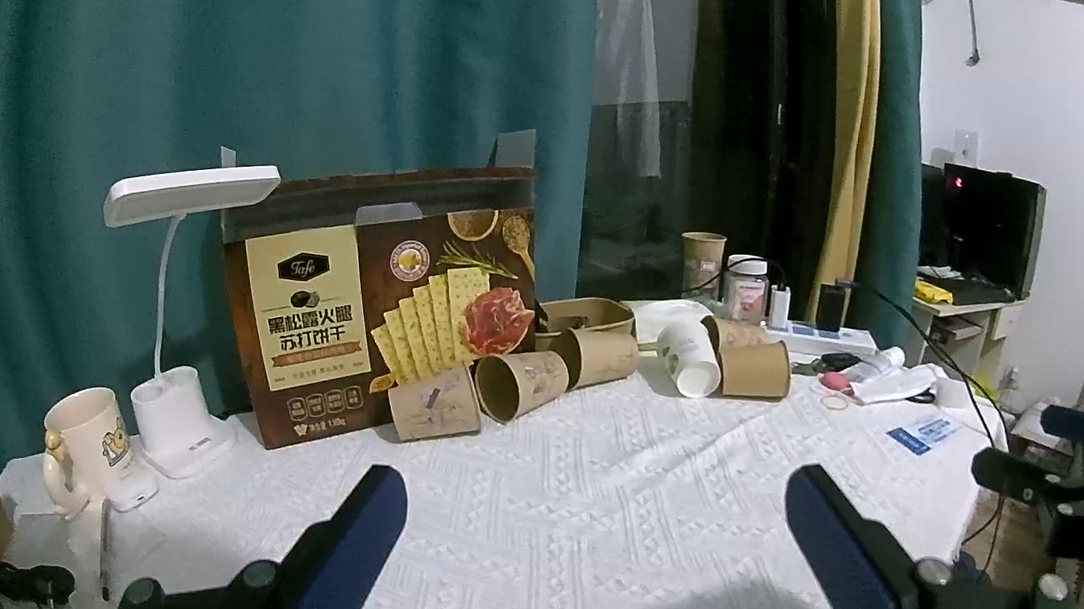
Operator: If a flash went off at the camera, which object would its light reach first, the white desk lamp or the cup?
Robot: The white desk lamp
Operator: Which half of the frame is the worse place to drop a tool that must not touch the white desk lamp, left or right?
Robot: Left
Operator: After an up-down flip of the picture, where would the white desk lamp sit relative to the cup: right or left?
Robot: Left
